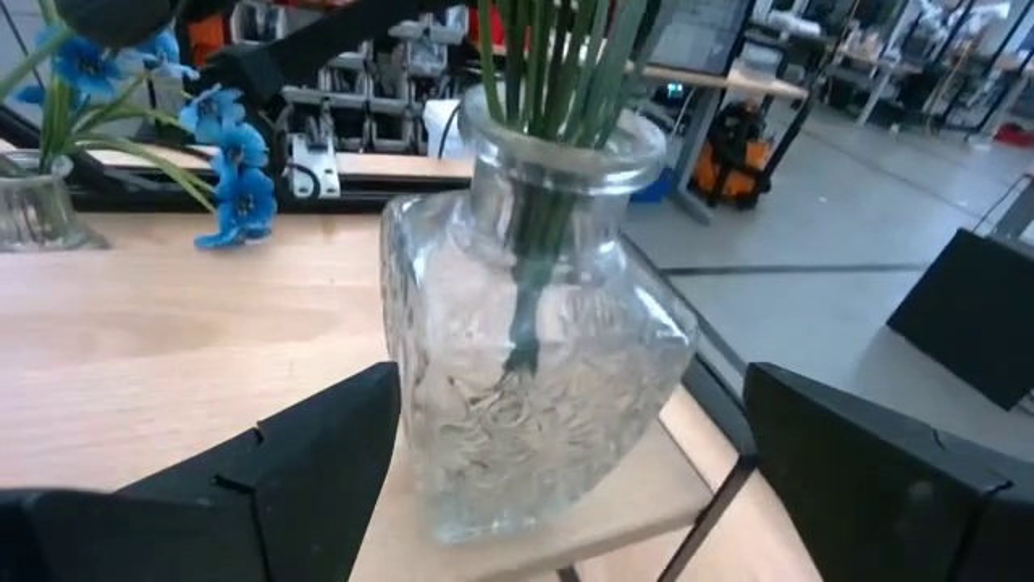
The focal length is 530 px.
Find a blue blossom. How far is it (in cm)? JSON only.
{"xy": [214, 112], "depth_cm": 25.4}
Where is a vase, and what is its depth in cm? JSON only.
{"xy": [522, 429], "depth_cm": 12.5}
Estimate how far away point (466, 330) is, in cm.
10.6
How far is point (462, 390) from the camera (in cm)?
11.4
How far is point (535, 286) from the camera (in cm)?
11.0
